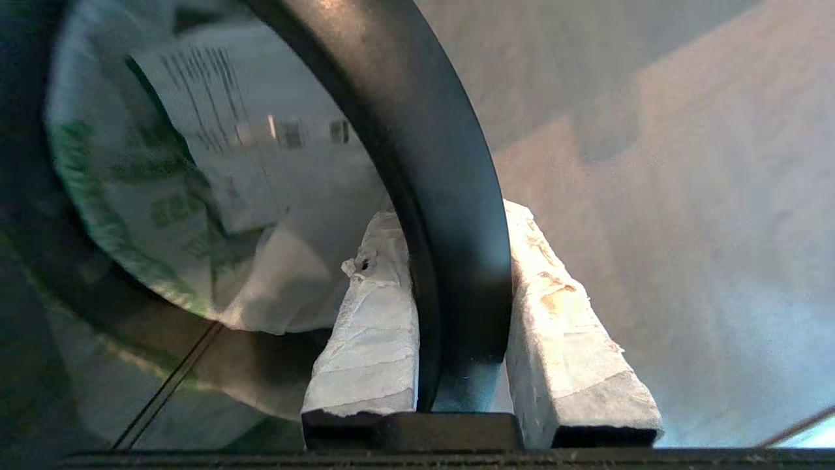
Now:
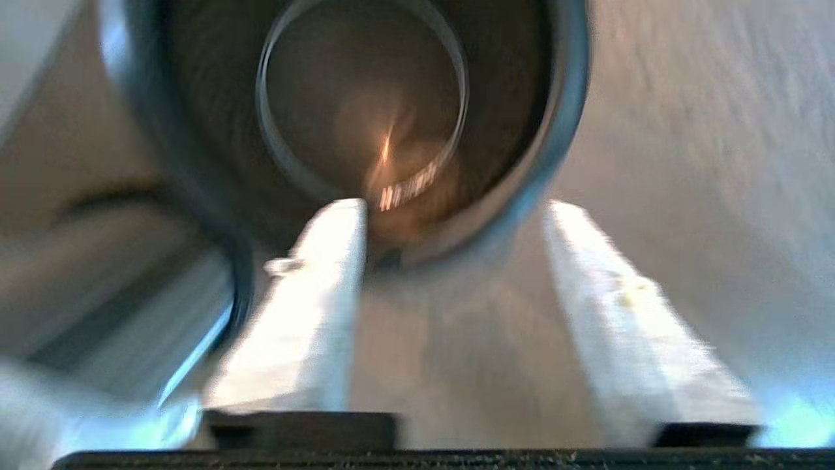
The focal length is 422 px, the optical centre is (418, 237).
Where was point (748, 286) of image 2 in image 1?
[751, 317]
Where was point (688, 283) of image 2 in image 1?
[717, 297]
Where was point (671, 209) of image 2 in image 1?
[739, 234]
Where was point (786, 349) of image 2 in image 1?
[748, 375]
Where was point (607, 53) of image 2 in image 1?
[767, 90]
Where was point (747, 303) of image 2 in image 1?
[744, 330]
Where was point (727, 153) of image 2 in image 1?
[796, 209]
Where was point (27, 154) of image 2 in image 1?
out of view
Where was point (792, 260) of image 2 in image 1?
[788, 310]
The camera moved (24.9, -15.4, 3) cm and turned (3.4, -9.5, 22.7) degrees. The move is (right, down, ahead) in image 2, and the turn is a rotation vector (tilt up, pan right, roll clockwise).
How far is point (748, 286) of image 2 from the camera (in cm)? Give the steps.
Same point in image 1: (751, 317)
Lens distortion: small
With the camera's turn undone = (751, 317) rotated by (-3.4, 9.5, -22.7) degrees = (895, 184)
Disparity in x = 895 - 748 = 147 px
Pixels from centre = 895 - 418 = 477 px
Depth = (focal length * move right - pixels from centre * move ahead) / disparity = (422 * 24.9 - 477 * 3) / 147 = (10507.8 - 1431) / 147 = 9076.8 / 147 = 61.7 cm
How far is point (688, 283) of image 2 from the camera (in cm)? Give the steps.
Same point in image 1: (717, 297)
Lens distortion: small
With the camera's turn undone = (717, 297) rotated by (-3.4, 9.5, -22.7) degrees = (842, 179)
Disparity in x = 842 - 688 = 154 px
Pixels from centre = 842 - 418 = 424 px
Depth = (focal length * move right - pixels from centre * move ahead) / disparity = (422 * 24.9 - 424 * 3) / 154 = (10507.8 - 1272) / 154 = 9235.8 / 154 = 60.0 cm
